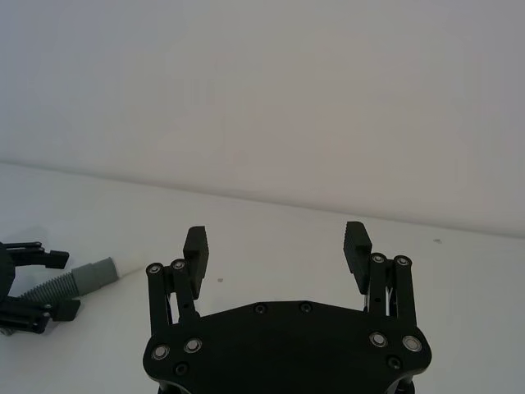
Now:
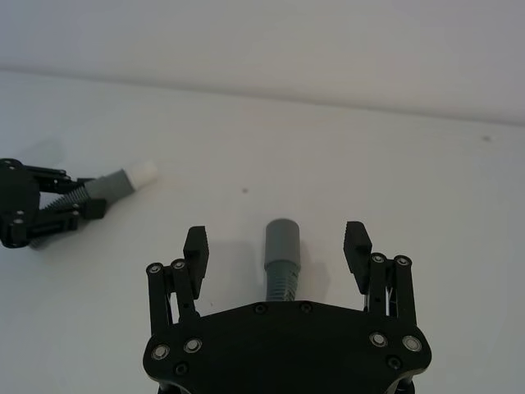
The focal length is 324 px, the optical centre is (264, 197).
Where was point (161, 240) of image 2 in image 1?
[138, 327]
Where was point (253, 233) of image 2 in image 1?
hidden
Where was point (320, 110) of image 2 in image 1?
[293, 213]
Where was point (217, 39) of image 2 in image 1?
[207, 152]
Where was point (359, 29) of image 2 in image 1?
[325, 150]
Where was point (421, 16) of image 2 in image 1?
[372, 142]
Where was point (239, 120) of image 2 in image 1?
[221, 219]
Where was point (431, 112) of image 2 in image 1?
[390, 217]
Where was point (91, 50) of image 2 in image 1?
[96, 155]
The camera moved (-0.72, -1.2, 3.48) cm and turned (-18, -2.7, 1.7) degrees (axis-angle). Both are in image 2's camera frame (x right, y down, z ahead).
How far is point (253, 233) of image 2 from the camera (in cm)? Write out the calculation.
In image 1: hidden, so can't triangulate
Depth by eye ≈ 26.1 cm
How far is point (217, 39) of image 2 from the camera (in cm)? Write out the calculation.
In image 1: (207, 152)
Lens distortion: small
Corrected for the turn = (207, 152) rotated by (18, 2.7, -1.7) degrees = (215, 42)
Shift in y = 42 − 39 = 3 px, too small to triangulate
Depth by eye ≈ 38.5 cm
